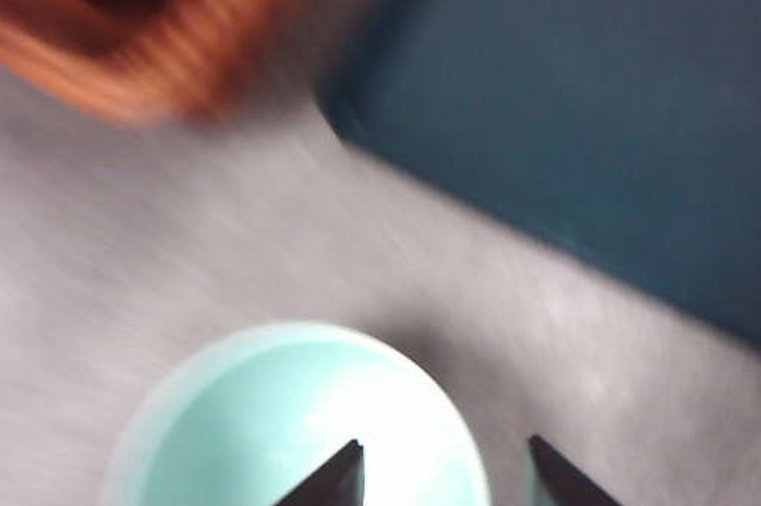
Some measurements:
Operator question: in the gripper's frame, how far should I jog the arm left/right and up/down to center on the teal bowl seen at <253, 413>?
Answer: You'd move 0.068 m left and 0.055 m down.
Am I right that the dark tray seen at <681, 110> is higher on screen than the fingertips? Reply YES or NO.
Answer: YES.
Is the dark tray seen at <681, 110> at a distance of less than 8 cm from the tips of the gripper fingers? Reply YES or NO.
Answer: NO.
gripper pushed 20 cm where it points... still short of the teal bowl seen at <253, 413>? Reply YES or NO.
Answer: NO.
